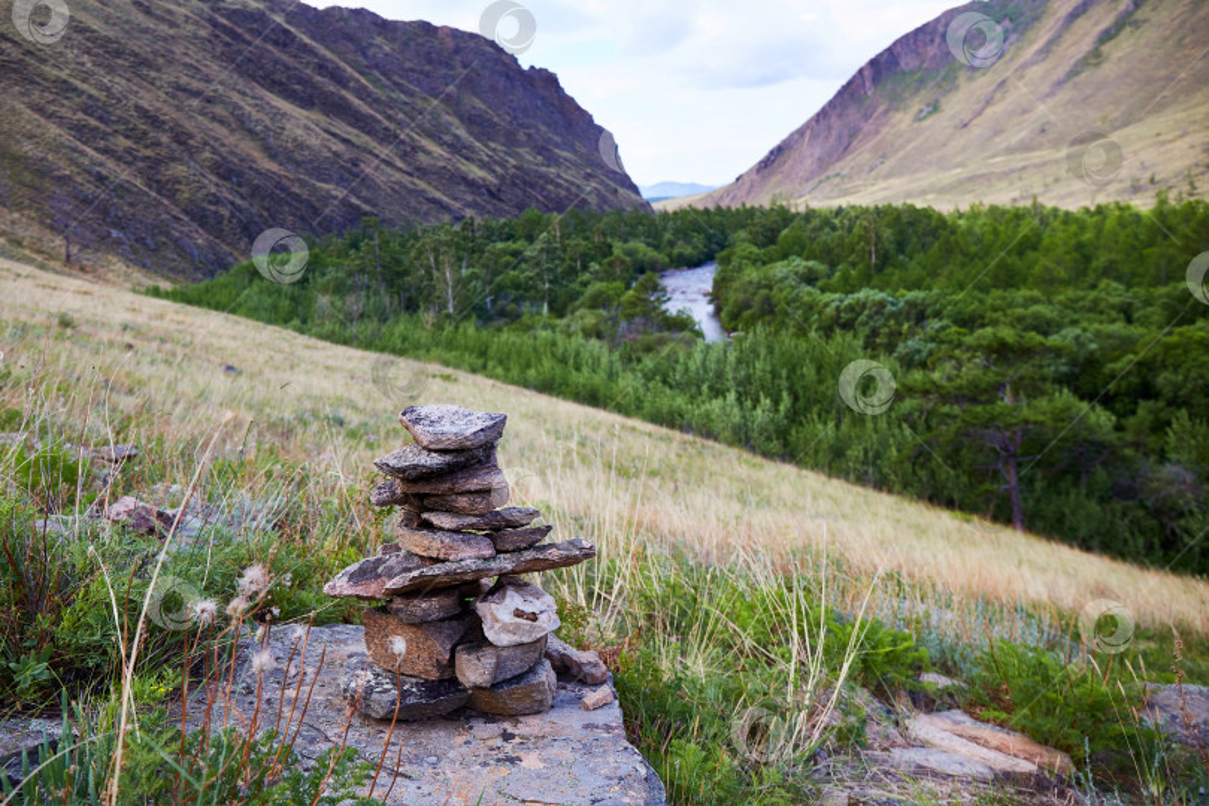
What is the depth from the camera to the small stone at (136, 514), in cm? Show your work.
Edges: (111, 505), (170, 529)
Physical size parallel to the image plane ≈ 28.6 cm
Size in pixels = √((170 − 111)² + (529 − 505)²) = 64 px
Focal length ≈ 680 px
Distance from the camera = focal length × physical size ÷ size in pixels = 680 × 28.6 ÷ 64 = 303.9 cm
